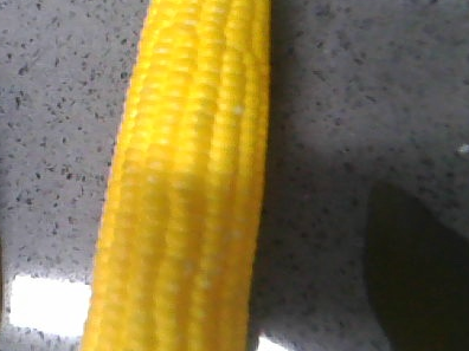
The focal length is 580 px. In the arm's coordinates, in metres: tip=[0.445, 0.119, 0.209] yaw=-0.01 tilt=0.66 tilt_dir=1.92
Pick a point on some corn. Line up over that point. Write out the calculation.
Corn: pixel (167, 320)
Where the gripper would land: (237, 247)
Offset right in the image ≈ -0.018 m
Offset up in the image ≈ -0.018 m
Image right, in the arm's axes = (cos(yaw), sin(yaw)) = (cos(-0.01), sin(-0.01)) = (1.000, -0.010)
Image up, in the arm's axes = (-sin(yaw), cos(yaw)) = (0.010, 1.000)
Move = offset right × image right + offset up × image up = -0.018 × (1.000, -0.010) + (-0.018) × (0.010, 1.000) = (-0.018, -0.018) m
Goal = tip + move = (0.445, 0.119) + (-0.018, -0.018) = (0.427, 0.101) m
Length of the move = √((-0.018)² + (-0.018)²) = 0.025 m
Lined up before moving (within 0.02 m)? 0.025 ≥ 0.02, so no
